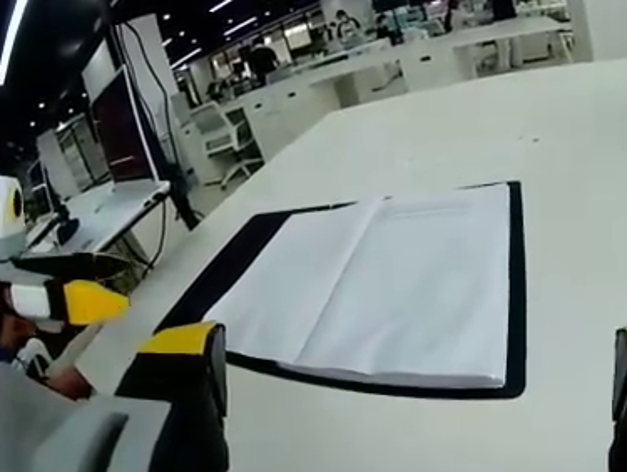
Q: Determine the distance from the surface at <166, 20> to the surface at <358, 300>. Use a full sentence.
A: The estimated distance from the surface at <358, 300> to the surface at <166, 20> is 238.0 inches.
Q: distance camera the surface at <253, 191>
Use a full sentence.
A: The distance between the lens and the surface at <253, 191> is 32.8 inches.
Q: Give an estimate of the distance between the surface at <325, 112> and the surface at <193, 220>. Use a full sentence.
A: Measured point to point, the surface at <325, 112> and the surface at <193, 220> are 88.7 inches apart.
Q: Depth to the surface at <147, 168>, please. Use a full sentence.
A: From the viewpoint of this photo, the surface at <147, 168> is 25.2 inches away.
Q: How far into the scene is the surface at <193, 220>, counting from the camera? Use a full sentence.
A: From the lens, the surface at <193, 220> is about 34.3 inches away.
Q: I want to know how far the surface at <358, 300> is from the camera. Use a full sentence.
A: Relative to the camera, the surface at <358, 300> sits at a depth of 14.2 inches.
Q: From the surface at <326, 74>, how far is the surface at <147, 168>? Use a full sentence.
A: A straight line from the surface at <326, 74> to the surface at <147, 168> would be 93.2 inches long.
Q: For this image, determine the depth of the surface at <166, 20>. Use a full sentence.
A: The estimated depth of the surface at <166, 20> from the camera is 183.0 inches.
